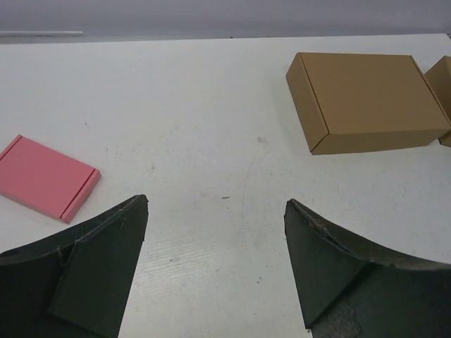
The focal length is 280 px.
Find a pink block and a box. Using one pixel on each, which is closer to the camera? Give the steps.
Pink block: at (52, 183), depth ≈ 38.1 cm
Box: at (361, 102), depth ≈ 48.4 cm
Compare the depths: 38.1 < 48.4
Closer: pink block
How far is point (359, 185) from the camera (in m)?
0.486
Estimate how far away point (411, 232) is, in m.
0.462
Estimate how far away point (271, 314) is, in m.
0.373
